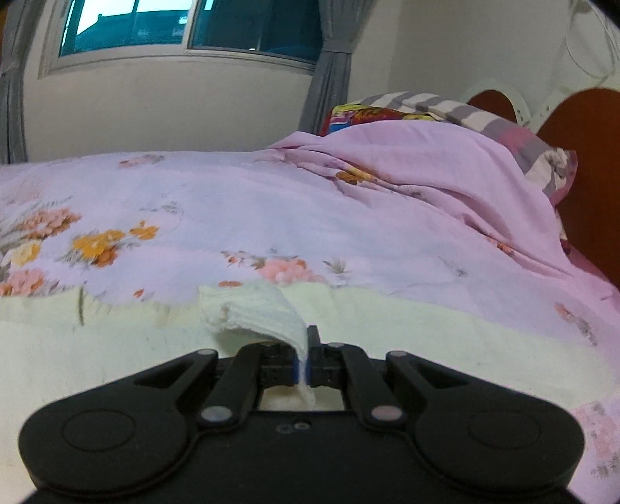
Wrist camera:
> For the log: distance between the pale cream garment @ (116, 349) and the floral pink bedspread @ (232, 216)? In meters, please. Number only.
0.24
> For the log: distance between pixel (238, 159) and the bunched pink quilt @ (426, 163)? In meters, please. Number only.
0.46
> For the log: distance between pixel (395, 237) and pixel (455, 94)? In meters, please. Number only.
1.09
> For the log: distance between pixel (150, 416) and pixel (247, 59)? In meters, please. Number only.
1.62
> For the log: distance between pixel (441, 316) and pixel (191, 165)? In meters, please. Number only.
0.57
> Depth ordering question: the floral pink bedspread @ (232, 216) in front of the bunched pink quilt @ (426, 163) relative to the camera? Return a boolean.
True
